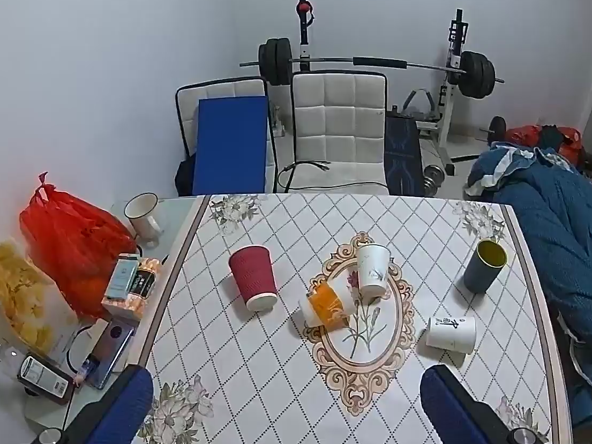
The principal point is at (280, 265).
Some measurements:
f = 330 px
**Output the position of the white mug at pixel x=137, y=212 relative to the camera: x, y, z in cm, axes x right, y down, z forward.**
-36.9, -14.5, 76.2

